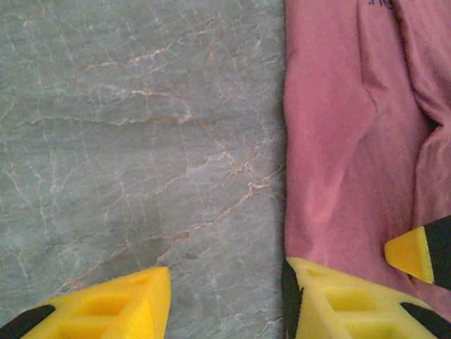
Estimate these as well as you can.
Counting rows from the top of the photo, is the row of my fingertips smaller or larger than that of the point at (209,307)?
The row number is smaller for the fingertips.
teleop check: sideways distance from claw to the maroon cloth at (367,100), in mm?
Close to 123 millimeters right.
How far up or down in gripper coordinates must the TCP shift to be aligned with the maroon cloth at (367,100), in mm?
Move the gripper 22 millimeters up.
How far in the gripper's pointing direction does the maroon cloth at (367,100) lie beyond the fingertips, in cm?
It's 17.6 centimeters.
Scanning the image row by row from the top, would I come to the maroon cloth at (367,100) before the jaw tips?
Yes.
